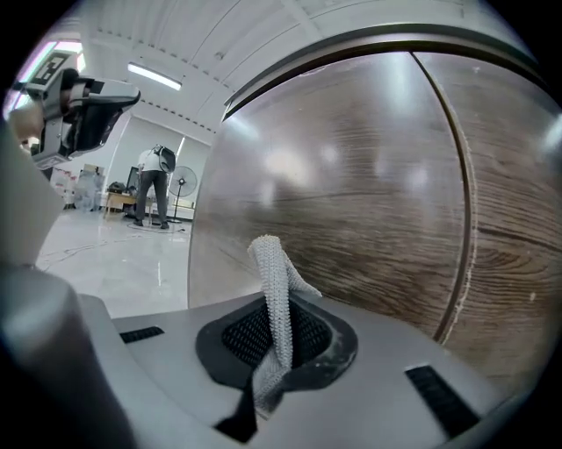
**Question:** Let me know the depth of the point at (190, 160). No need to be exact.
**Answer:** Depth: 11 ft.

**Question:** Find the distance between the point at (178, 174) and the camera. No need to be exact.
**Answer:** Roughly 9 ft.

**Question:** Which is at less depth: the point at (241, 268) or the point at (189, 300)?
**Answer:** The point at (241, 268), it seems.

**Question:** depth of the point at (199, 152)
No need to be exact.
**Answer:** The camera is 11 ft from the point at (199, 152).

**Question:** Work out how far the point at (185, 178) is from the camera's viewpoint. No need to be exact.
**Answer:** Close to 9 ft.

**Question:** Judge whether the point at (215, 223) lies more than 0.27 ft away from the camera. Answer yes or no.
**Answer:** yes

